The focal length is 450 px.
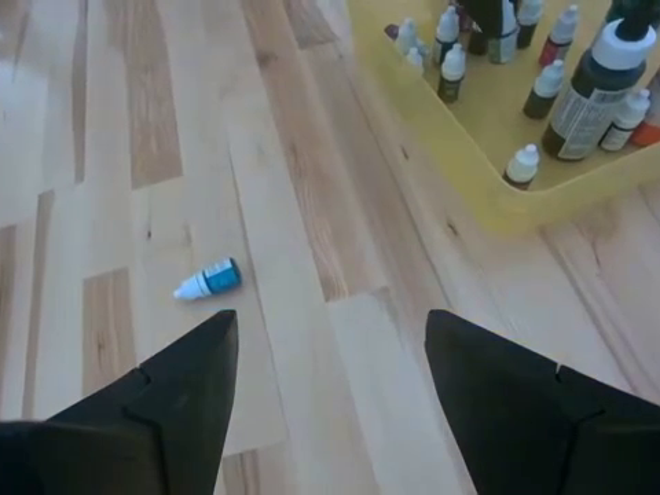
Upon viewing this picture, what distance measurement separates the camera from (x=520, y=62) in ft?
1.318

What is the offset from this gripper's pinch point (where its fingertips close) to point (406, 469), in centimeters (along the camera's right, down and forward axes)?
(4.2, 10.7, 14.7)

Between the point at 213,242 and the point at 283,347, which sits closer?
the point at 283,347

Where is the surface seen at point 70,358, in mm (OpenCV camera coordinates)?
(-184, 79, 302)

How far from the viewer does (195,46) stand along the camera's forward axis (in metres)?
0.457

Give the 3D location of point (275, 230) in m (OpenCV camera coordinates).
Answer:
(-0.042, -0.013, 0.340)

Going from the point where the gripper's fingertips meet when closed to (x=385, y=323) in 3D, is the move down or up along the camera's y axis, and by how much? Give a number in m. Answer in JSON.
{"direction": "down", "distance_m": 0.031}

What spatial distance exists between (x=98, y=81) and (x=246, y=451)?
1.298 ft

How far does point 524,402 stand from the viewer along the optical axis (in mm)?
71

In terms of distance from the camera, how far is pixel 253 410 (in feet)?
0.909

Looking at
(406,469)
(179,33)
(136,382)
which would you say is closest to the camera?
(136,382)

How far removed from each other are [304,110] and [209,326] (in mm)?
334

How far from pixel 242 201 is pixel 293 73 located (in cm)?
14.8

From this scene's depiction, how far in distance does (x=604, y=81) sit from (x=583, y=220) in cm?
9.1

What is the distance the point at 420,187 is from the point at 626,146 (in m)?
0.153

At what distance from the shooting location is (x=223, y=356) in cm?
8.8

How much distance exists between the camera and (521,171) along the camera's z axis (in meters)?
0.306

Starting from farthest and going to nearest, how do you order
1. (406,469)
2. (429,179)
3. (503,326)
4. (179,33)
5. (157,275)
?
(179,33) → (429,179) → (157,275) → (503,326) → (406,469)

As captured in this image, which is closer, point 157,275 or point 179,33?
point 157,275

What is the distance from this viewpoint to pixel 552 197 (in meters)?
0.277

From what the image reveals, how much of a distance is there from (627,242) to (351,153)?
203 millimetres

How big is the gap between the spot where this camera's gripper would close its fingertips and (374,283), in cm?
20.5

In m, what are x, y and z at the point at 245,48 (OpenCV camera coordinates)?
(-0.086, -0.201, 0.447)

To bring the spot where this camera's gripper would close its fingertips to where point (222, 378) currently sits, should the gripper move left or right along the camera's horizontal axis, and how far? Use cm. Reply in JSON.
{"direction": "left", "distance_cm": 2.3}

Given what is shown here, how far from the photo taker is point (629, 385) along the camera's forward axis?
0.887ft

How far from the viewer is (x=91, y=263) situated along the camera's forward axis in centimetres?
33.9

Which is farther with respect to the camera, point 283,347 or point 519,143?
point 519,143
